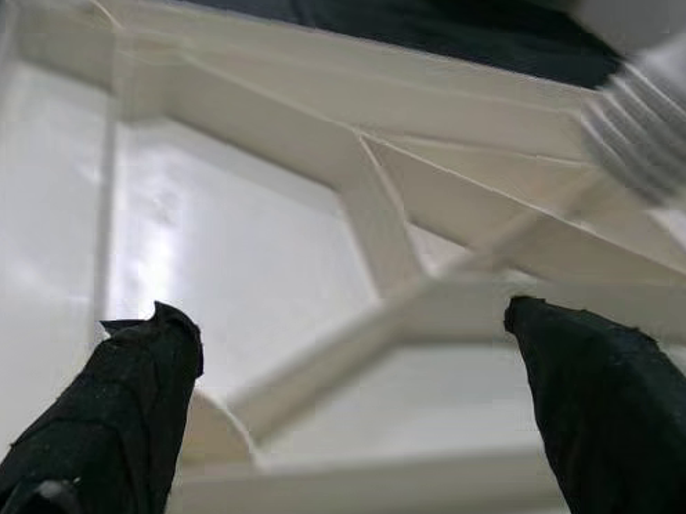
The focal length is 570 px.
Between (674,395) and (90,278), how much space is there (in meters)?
0.18

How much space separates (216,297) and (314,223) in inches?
2.72

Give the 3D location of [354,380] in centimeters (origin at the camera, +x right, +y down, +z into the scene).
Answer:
(0.4, 4.4, 19.7)

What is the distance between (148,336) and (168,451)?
1.7 centimetres

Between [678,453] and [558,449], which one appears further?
[558,449]

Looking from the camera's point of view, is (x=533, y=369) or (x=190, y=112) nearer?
(x=533, y=369)

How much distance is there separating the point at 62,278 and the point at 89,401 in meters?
0.14

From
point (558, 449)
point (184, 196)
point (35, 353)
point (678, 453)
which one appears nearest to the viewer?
point (678, 453)

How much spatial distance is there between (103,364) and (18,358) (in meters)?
0.11

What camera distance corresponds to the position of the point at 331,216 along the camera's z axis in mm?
265

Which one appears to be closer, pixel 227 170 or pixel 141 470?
pixel 141 470

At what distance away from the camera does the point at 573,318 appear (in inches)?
3.54

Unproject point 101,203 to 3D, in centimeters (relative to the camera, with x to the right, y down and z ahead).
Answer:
(-9.9, -2.2, 22.6)

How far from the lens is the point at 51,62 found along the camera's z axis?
28.1 cm

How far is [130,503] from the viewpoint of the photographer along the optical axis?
67 millimetres

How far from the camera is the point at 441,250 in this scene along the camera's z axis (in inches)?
10.43

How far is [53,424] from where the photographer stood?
0.06m

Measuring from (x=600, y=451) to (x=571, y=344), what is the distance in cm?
1.7

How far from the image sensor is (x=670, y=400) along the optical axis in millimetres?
68

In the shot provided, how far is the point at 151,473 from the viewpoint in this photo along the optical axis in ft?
0.24

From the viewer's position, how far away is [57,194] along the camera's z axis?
22.1 cm

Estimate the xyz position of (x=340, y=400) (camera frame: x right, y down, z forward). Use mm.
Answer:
(-1, 48, 188)

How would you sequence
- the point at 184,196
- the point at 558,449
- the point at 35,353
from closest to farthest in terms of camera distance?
the point at 558,449
the point at 35,353
the point at 184,196
